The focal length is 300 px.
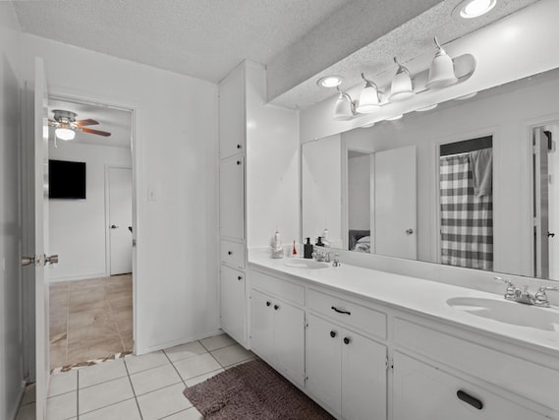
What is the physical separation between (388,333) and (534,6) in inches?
62.9

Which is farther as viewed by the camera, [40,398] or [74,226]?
[74,226]

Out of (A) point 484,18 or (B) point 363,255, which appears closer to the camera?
(A) point 484,18

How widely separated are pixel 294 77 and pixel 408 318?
6.00ft

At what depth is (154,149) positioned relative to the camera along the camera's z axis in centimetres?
262

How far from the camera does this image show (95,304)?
12.6 feet

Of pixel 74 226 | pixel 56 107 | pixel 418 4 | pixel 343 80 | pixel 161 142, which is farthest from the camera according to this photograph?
pixel 74 226

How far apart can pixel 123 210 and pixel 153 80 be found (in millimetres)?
3619

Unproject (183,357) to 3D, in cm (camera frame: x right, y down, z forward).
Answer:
(-79, 121, 248)

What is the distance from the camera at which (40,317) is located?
64.5 inches

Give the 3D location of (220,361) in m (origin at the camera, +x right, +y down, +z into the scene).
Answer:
(-0.47, 1.21, 2.40)

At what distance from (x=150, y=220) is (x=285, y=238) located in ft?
3.88

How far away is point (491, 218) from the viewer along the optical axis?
1504 mm

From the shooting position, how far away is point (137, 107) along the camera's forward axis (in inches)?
100

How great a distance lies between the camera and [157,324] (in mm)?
2616

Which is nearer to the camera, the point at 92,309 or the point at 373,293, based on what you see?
the point at 373,293

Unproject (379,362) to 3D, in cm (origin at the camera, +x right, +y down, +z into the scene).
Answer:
(47, 71, 140)

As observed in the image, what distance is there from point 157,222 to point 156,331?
3.09 feet

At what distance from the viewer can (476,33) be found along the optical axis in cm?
152

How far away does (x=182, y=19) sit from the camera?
196 cm

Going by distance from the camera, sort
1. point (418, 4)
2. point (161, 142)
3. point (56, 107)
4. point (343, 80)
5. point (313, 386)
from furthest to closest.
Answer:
point (56, 107)
point (161, 142)
point (343, 80)
point (313, 386)
point (418, 4)

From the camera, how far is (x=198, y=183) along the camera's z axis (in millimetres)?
2833

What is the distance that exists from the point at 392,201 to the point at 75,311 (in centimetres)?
378
